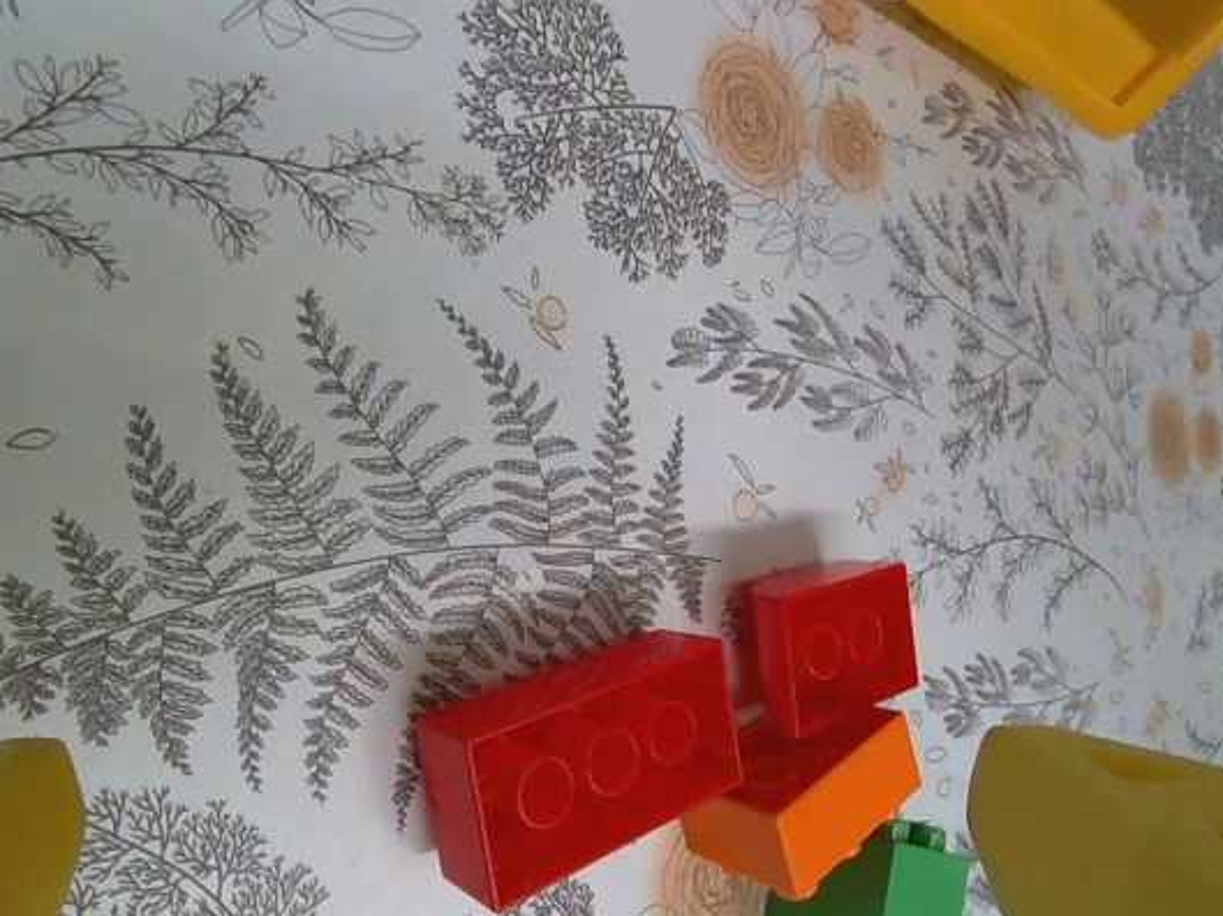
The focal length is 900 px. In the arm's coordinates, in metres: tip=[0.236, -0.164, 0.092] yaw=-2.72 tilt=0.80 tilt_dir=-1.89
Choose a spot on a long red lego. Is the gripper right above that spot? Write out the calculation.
Long red lego: pixel (586, 762)
Where the gripper would land: (266, 680)
Offset right in the image ~ 0.054 m
Offset up in the image ~ -0.017 m
Image right, in the arm's axes = (cos(yaw), sin(yaw)) = (cos(-2.72), sin(-2.72)) = (-0.912, -0.409)
Image up, in the arm's axes = (-sin(yaw), cos(yaw)) = (0.409, -0.912)
Move = offset right * image right + offset up * image up = 0.054 * (-0.912, -0.409) + (-0.017) * (0.409, -0.912) = (-0.056, -0.007) m
New position = tip + move = (0.236, -0.164) + (-0.056, -0.007) = (0.180, -0.171) m
Distance to move = sqrt((-0.056)**2 + (-0.007)**2) = 0.056 m
Lined up (within 0.02 m)? 0.056 >= 0.02, so no
